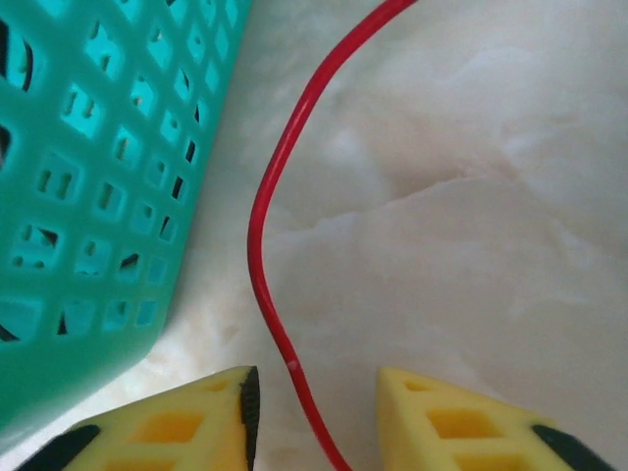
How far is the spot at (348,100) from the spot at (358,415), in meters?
Approximately 0.088 meters
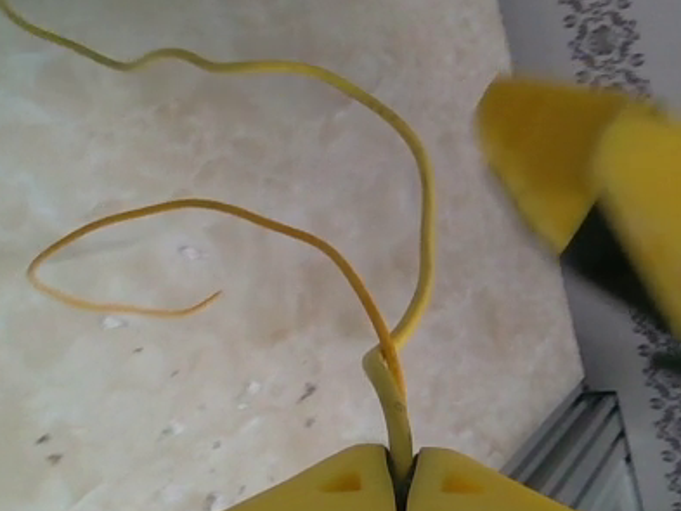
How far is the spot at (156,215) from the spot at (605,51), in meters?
Approximately 0.539 meters
